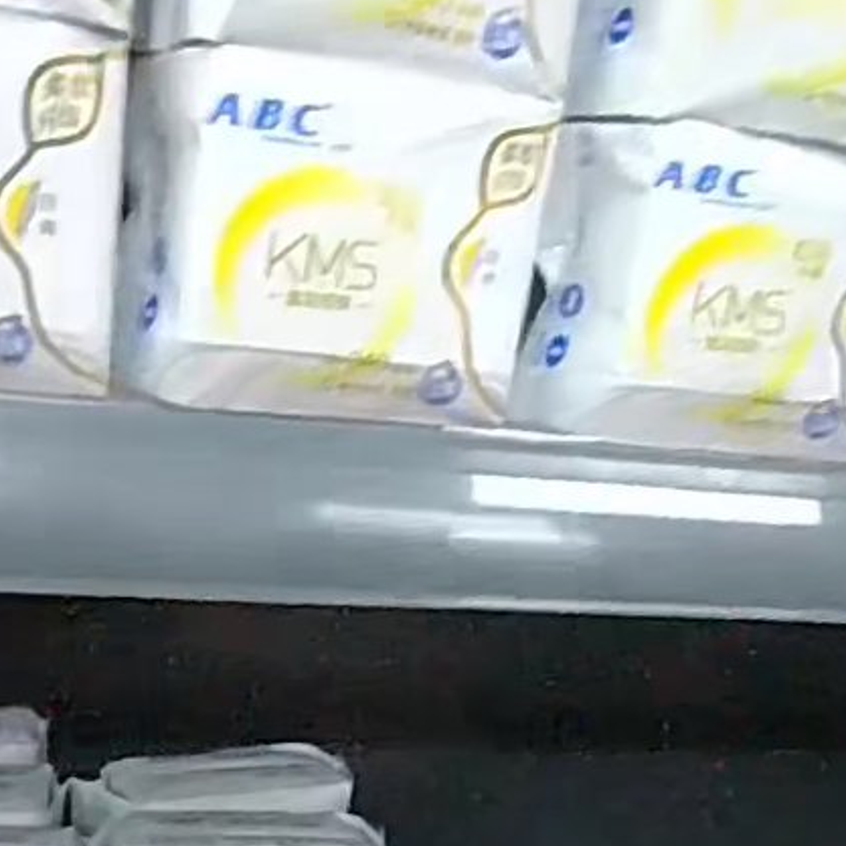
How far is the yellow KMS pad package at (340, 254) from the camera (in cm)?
29.9
